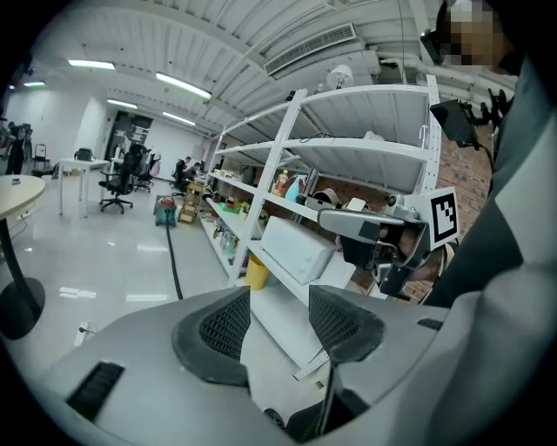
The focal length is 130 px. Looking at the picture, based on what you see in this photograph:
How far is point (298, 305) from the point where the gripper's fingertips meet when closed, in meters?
1.27

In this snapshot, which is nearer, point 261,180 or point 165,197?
point 261,180

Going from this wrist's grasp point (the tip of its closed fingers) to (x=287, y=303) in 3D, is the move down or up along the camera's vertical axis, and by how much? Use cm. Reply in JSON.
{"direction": "down", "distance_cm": 70.0}

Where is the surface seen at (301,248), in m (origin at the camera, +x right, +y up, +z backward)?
(0.131, -0.151, -0.758)

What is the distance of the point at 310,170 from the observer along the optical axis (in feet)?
4.60

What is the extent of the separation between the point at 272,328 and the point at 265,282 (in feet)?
1.52

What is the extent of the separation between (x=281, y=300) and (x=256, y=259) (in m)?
0.46

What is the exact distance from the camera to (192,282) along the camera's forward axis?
1113mm

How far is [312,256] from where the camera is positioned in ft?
2.31

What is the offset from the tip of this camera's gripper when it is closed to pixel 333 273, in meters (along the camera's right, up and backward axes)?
(0.314, -0.243, -0.610)

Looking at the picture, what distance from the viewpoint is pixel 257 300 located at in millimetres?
1046

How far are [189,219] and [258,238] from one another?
185.6 centimetres

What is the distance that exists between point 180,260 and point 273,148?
1558 millimetres

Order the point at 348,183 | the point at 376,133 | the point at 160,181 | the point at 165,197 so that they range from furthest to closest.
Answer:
the point at 160,181
the point at 165,197
the point at 348,183
the point at 376,133

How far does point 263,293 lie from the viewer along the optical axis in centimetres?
115.7

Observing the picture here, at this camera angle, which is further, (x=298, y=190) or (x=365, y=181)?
(x=365, y=181)

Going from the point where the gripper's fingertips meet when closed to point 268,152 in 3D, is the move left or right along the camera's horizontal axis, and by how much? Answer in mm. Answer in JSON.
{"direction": "left", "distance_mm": 123}

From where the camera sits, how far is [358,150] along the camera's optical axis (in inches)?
23.73

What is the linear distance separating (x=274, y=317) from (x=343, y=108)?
1.73 meters

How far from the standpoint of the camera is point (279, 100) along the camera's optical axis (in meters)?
2.10

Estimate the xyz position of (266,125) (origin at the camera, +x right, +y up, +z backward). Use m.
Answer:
(-0.165, 1.298, -1.533)

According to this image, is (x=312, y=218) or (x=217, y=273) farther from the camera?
(x=217, y=273)

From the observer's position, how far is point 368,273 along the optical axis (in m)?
1.00

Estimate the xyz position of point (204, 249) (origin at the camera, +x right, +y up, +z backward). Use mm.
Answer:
(-1052, -379, -1717)

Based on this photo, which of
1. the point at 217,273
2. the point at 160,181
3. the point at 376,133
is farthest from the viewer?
the point at 160,181

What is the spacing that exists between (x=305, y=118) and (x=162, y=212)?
2.40 meters

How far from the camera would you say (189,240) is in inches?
68.49
